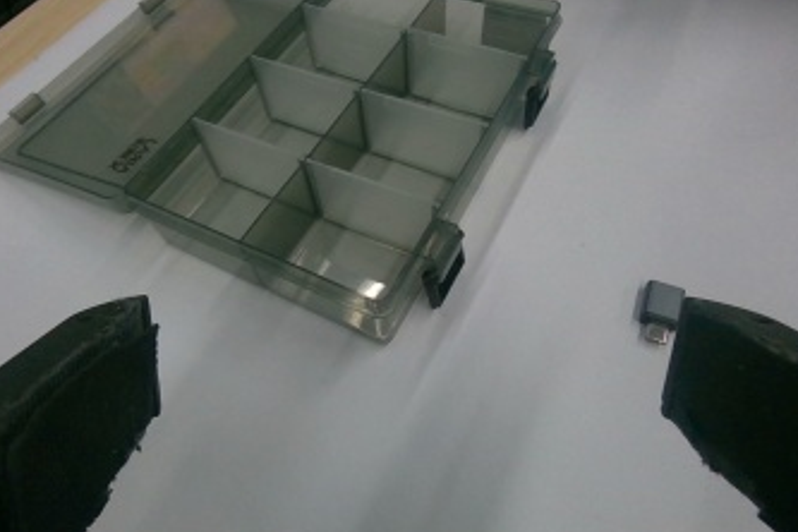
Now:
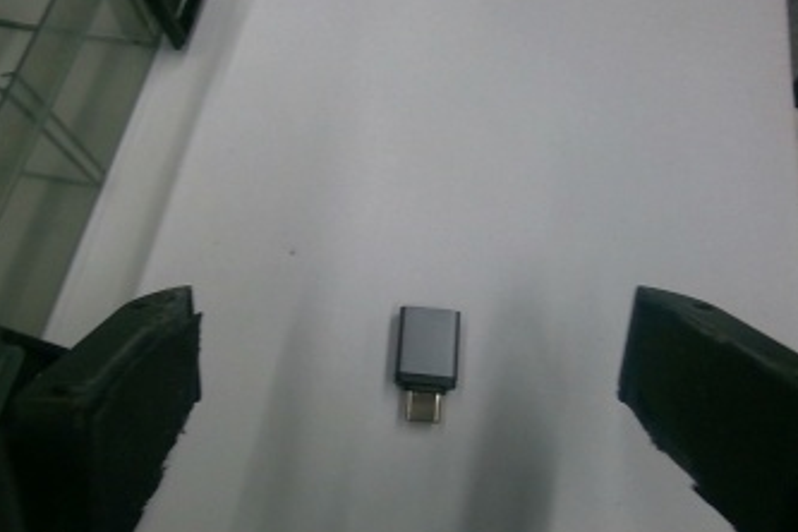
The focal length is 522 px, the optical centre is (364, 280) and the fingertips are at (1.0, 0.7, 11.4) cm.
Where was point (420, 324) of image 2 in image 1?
[661, 291]
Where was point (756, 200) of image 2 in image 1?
out of view
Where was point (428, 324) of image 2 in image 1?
[665, 292]
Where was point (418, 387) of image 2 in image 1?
[656, 322]
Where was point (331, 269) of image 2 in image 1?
[605, 256]
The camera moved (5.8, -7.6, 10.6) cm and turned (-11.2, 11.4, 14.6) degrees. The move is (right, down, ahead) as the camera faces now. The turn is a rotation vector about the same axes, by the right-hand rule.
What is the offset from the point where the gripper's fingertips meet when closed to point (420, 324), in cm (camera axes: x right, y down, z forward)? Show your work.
Same point in image 1: (661, 291)
Lens distortion: small
Without the rotation = (661, 291) rotated by (11.2, -11.4, -14.6) degrees = (524, 133)
Parallax in y = 133 − 324 = -191 px
Pixels from centre = 133 − 280 = -147 px
Depth = (focal length × move down − pixels from centre × move ahead) ÷ parallax = (522 × (-7.6) − (-147) × 10.6) ÷ (-191) = (-3967.2 − (-1558.2)) ÷ (-191) = -2409 ÷ (-191) = 12.6 cm
Right of the camera = (x − centre x) × depth ÷ focal length = (420 − 364) × 12.6 ÷ 522 = 1.4 cm
Down from the camera = (y − centre y) × depth ÷ focal length = (324 − 280) × 12.6 ÷ 522 = 1.1 cm
From the fingertips = (right, down, depth) − fingertips = (1.4, 1.1, 12.6) − (1.0, 0.7, 11.4) = (0.4, 0.4, 1.2) cm
Is that point where the fingertips would close? maybe
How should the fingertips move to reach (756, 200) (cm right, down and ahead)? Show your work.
Same point in image 1: out of view, so can't triangulate
Estimated depth ≈ 14.2 cm
Right of the camera = (x − centre x) × depth ÷ focal length = (756 − 364) × 14.2 ÷ 522 = 10.7 cm
Down from the camera = (y − centre y) × depth ÷ focal length = (200 − 280) × 14.2 ÷ 522 = -2.2 cm
From the fingertips = (right, down, depth) − fingertips = (10.7, -2.2, 14.2) − (1.0, 0.7, 11.4) = (9.7, -2.9, 2.8) cm
Is that point where the fingertips would close? no
